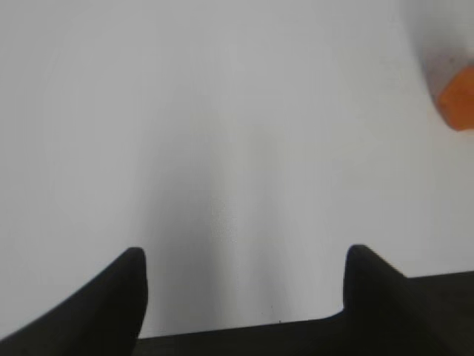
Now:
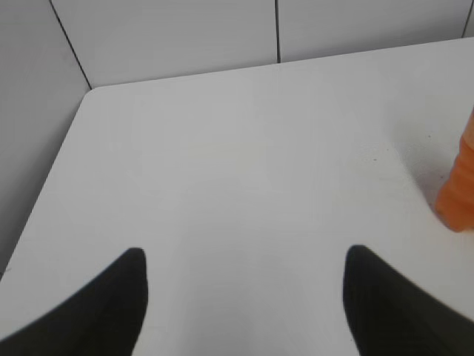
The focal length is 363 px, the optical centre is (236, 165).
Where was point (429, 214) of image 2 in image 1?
[430, 108]
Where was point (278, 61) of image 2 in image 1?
out of view
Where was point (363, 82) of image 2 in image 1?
out of view
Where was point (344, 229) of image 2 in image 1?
[333, 126]
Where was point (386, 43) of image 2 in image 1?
out of view
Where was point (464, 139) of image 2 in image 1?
out of view
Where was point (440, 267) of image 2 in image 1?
[433, 170]
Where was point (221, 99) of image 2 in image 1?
out of view
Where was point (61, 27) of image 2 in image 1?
out of view
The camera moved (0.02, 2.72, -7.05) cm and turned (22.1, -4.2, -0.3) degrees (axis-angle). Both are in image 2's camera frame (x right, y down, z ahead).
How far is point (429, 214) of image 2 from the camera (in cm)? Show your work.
In image 1: (430, 108)
Lens distortion: small
With the camera's turn undone = (430, 108) rotated by (-22.1, 4.2, 0.3) degrees = (469, 252)
Parallax in x = 469 - 429 = 40 px
Pixels from centre = 469 - 236 = 233 px
Depth = (focal length * move right - pixels from centre * move ahead) / parallax = (363 * 0.02 - 233 * (-7.05)) / 40 = (7.26 - (-1642.65)) / 40 = 1649.91 / 40 = 41.2 cm
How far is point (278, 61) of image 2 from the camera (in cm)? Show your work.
In image 1: out of view, so can't triangulate
Depth by eye ≈ 69.9 cm
